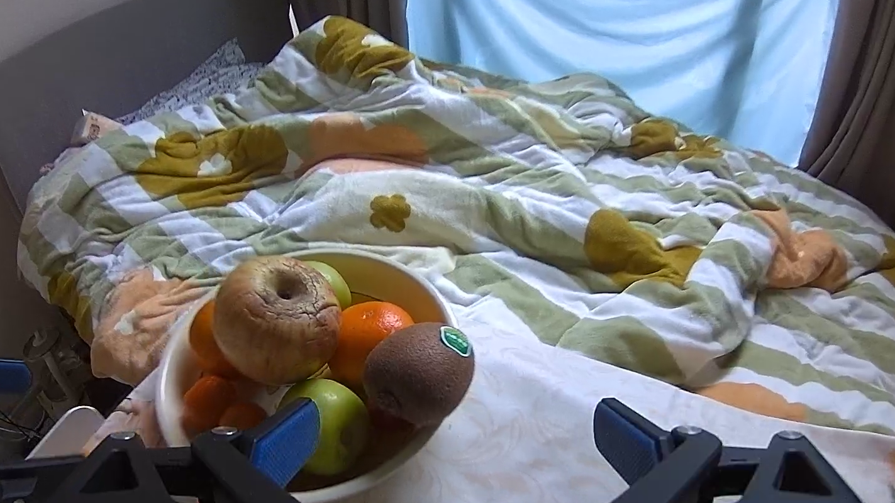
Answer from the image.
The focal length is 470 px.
Please state whether the brown kiwi is down or up from the bowl at (372, 276) in the image frame. -> down
Quick check: is the brown kiwi too wide for fingers that open to 3 centimeters? Reply YES or NO. -> YES
How far should the brown kiwi at (417, 376) move left/right, up/down and forward/back, in the camera's frame, to reach where the green sticker at (452, 339) is? (in cm) -> 1.6 centimeters to the right, 1.6 centimeters up, 1.2 centimeters forward
camera-relative depth of the bowl at (372, 276) versus the brown kiwi: farther or closer? -> farther
